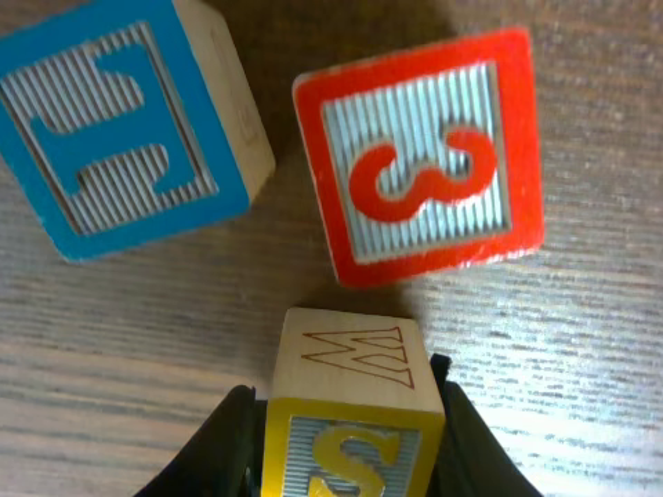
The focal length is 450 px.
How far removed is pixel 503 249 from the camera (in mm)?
65

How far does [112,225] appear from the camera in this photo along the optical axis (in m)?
0.063

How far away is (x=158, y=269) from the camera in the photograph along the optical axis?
9.9cm

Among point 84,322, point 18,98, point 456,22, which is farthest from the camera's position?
point 84,322

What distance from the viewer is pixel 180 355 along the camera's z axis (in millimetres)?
107

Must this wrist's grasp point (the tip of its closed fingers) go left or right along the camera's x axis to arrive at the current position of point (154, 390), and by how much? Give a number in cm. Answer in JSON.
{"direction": "left", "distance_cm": 4.2}

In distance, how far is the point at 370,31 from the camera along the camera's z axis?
8.2 centimetres

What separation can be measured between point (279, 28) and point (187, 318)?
65mm

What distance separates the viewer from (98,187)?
6.1 centimetres

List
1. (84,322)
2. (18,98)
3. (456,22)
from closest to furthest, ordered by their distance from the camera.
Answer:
(18,98)
(456,22)
(84,322)

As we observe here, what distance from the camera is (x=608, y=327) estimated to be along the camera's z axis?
106 millimetres

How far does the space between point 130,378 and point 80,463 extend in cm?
3.3

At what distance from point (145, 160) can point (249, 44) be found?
36 mm

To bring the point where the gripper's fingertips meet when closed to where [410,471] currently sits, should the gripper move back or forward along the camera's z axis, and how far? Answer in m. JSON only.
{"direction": "back", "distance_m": 0.020}

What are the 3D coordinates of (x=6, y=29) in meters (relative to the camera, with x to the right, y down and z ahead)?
(-0.061, -0.041, 0.081)

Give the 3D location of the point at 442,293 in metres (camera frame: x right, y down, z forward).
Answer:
(0.025, 0.010, 0.102)

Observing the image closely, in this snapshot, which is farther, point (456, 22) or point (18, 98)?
point (456, 22)

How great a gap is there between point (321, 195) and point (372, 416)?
36 mm

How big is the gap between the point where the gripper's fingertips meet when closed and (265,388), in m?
0.020

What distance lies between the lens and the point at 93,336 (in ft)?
0.344

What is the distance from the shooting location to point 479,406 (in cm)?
11.3

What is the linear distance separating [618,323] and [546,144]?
4.8 cm

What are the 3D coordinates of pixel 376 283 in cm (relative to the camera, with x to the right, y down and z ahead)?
(0.7, 0.5, 6.7)

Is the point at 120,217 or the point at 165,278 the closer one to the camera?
the point at 120,217

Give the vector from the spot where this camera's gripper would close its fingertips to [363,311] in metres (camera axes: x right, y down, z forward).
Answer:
(0.010, -0.020, 0.008)

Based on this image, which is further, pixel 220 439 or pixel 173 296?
pixel 173 296
